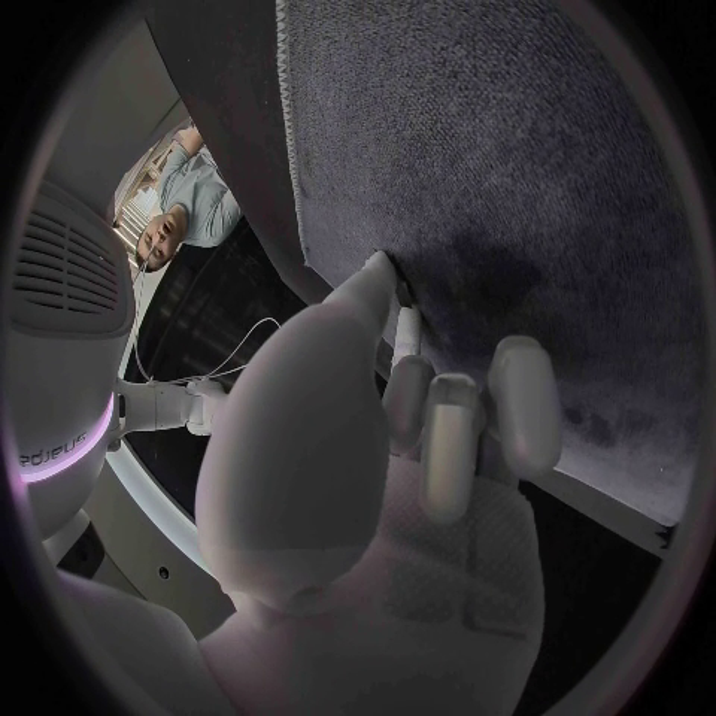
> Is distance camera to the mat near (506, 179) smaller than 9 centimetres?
Yes
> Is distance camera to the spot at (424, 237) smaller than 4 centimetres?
No
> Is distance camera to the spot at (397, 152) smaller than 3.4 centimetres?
No
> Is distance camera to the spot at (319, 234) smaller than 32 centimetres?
Yes
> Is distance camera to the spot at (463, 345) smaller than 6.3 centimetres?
No
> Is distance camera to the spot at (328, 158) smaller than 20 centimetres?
Yes
